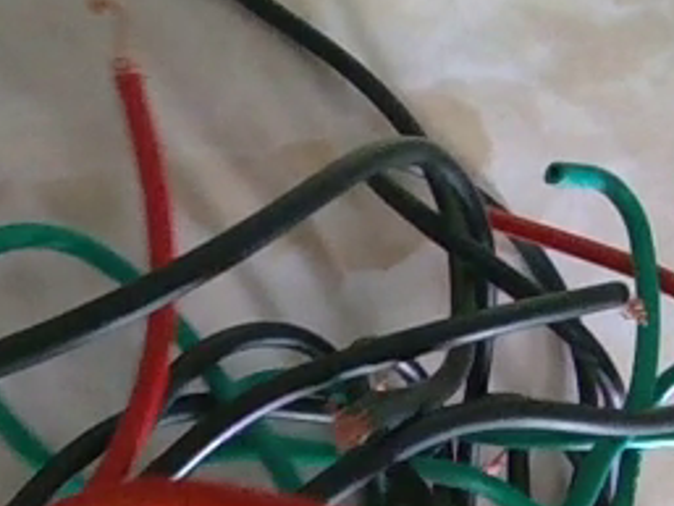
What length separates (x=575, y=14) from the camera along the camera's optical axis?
0.607ft

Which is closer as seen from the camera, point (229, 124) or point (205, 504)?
point (205, 504)

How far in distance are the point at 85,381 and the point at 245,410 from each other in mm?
26

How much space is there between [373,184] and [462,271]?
18 mm

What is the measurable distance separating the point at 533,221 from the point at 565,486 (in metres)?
0.04

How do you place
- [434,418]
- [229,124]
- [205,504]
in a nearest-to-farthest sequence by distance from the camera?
[205,504] < [434,418] < [229,124]

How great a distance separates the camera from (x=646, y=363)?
0.15 meters

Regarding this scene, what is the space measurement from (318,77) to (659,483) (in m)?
0.10

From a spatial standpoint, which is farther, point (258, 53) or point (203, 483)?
point (258, 53)

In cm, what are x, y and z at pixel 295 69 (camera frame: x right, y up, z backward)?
(-0.6, 2.7, -15.2)

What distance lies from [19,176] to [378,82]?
2.23 inches

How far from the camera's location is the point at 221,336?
13.4cm

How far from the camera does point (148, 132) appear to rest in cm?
13.4

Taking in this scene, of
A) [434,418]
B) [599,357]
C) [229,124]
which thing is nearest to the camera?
[434,418]

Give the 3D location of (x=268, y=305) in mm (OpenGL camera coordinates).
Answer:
(-10, -7, -147)

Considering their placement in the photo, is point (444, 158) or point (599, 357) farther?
point (599, 357)

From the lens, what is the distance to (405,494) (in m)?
0.14

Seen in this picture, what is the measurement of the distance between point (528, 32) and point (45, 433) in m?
0.10

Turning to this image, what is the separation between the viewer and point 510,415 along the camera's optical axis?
0.12 meters

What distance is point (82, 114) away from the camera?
0.437 feet

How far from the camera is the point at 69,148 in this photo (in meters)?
0.13

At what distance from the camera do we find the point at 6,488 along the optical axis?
124mm

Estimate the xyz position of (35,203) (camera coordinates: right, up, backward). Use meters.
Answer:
(-0.038, 0.006, -0.129)
